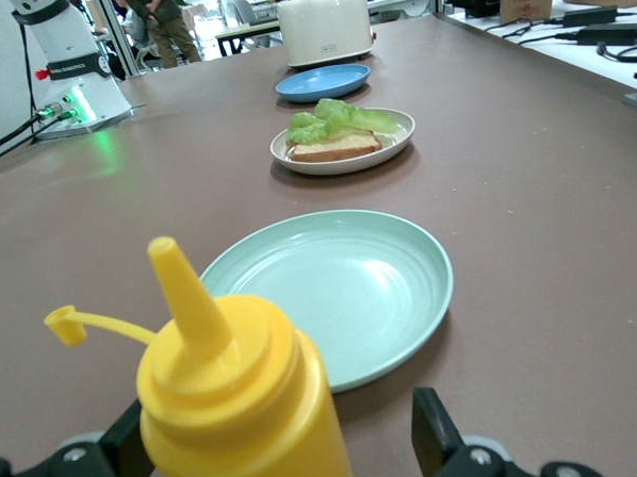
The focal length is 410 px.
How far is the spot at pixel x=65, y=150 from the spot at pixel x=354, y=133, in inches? about 25.8 inches
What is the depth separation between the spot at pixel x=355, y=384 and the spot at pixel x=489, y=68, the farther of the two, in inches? about 22.3 inches
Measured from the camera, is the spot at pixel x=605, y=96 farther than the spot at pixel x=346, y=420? yes
